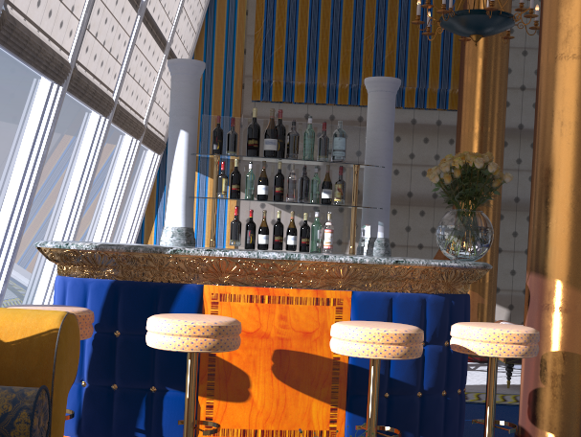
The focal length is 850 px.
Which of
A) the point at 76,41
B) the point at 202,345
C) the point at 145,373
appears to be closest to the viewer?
the point at 202,345

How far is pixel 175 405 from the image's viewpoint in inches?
152

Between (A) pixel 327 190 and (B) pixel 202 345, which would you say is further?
(A) pixel 327 190

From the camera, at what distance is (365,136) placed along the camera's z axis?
5.43m

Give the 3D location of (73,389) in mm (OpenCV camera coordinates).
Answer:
(-1015, 798, 3918)

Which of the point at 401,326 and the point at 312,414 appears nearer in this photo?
the point at 401,326

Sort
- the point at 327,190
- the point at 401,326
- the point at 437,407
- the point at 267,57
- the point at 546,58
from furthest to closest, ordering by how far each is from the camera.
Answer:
the point at 267,57 → the point at 327,190 → the point at 546,58 → the point at 437,407 → the point at 401,326

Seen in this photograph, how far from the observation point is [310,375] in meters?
3.95

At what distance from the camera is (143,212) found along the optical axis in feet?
34.3

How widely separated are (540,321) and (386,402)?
926mm

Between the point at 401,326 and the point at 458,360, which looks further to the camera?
the point at 458,360

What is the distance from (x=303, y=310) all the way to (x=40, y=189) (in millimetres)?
24229

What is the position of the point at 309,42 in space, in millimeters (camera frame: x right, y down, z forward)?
(230, -2142, 10492)

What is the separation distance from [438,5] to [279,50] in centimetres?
201

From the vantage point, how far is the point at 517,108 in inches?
418

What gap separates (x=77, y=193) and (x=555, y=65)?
4552 mm

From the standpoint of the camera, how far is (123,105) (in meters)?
8.01

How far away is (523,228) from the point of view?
10.6 meters

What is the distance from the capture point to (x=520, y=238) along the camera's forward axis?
34.6 ft

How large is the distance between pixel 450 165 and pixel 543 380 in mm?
1185

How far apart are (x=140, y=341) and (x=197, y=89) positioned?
191 centimetres

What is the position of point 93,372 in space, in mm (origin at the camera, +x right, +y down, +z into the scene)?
(-914, 712, 3890)

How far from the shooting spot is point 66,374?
106 inches
